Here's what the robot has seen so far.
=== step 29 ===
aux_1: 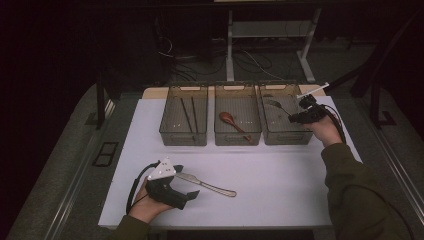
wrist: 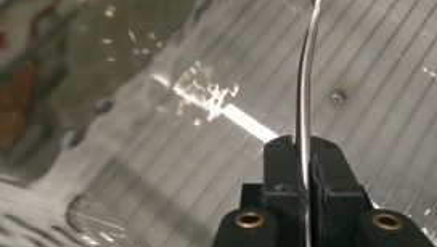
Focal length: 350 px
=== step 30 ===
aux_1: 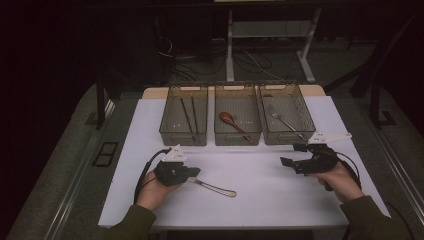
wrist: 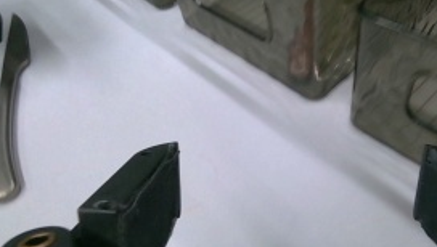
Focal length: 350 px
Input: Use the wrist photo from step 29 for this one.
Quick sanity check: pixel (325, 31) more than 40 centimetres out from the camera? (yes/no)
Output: no
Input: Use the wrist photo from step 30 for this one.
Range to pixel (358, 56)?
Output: Pixel (358, 56) sits about 16.4 centimetres away.
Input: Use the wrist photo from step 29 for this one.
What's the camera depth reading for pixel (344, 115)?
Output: Maybe 17.2 centimetres.
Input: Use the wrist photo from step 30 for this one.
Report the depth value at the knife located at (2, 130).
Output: I'd estimate 26.0 centimetres.
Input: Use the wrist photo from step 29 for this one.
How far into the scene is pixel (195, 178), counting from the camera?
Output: It's roughly 17.1 centimetres from the lens.
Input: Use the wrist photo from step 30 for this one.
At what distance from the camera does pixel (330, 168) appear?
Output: It's about 18.5 centimetres away.
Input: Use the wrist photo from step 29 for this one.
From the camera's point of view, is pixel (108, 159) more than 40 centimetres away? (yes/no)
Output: no
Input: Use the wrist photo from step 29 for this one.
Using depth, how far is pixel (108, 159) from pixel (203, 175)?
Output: approx 4.9 centimetres
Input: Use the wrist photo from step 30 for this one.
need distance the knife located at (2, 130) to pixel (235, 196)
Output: approx 17.6 centimetres
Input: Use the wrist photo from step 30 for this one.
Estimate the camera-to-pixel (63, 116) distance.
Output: About 26.3 centimetres from the camera.
